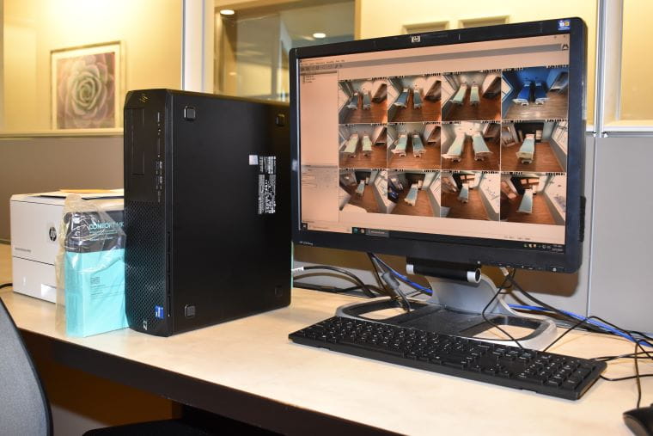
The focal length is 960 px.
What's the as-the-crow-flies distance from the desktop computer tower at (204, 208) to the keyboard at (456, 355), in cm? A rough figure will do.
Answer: 46
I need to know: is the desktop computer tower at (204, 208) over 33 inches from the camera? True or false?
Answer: true
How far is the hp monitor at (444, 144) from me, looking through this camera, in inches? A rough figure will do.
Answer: 57
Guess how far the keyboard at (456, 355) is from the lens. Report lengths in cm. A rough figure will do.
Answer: 129
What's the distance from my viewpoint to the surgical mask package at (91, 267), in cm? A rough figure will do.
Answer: 144
